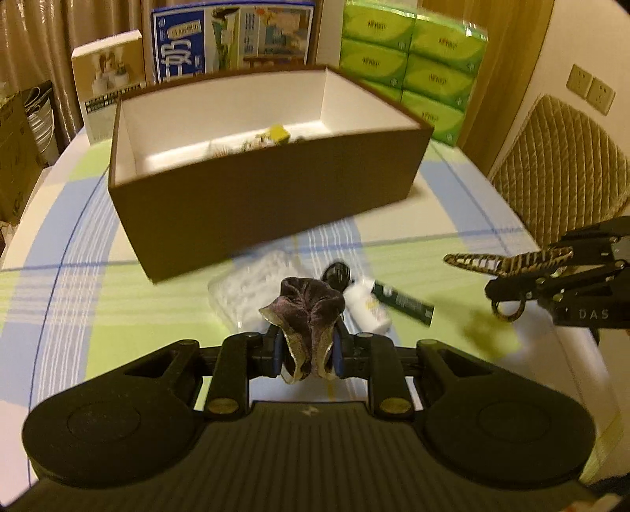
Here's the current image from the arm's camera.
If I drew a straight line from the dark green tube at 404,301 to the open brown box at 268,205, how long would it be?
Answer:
Roughly 158 millimetres
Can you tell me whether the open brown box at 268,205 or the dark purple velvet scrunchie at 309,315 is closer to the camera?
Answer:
The dark purple velvet scrunchie
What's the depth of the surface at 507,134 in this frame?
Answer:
Roughly 792 millimetres
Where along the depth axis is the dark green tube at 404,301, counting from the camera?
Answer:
Roughly 268 millimetres
